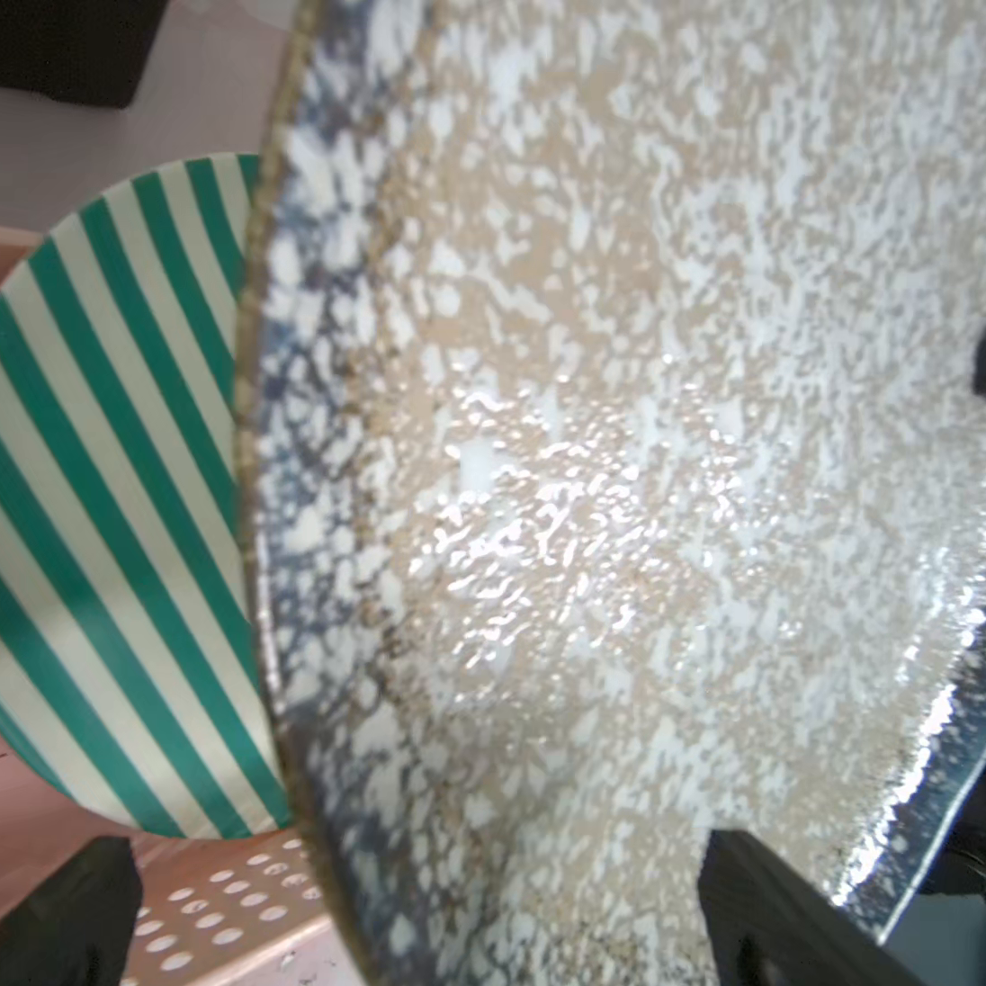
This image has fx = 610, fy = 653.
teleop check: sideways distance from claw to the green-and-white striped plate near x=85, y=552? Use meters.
0.111 m left, more or less.
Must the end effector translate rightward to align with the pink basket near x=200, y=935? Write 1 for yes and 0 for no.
0
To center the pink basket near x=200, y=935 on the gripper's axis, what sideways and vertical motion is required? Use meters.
You'd move 0.066 m left and 0.098 m down.
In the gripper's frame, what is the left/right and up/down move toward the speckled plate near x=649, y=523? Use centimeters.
Go 4.3 cm right and 3.7 cm up.
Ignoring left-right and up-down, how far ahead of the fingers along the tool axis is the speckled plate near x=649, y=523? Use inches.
1.6 in from the fingertips.
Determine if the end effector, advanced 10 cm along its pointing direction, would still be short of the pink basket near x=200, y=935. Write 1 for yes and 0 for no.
0
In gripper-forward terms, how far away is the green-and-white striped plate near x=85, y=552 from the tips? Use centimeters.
11.5 cm more.
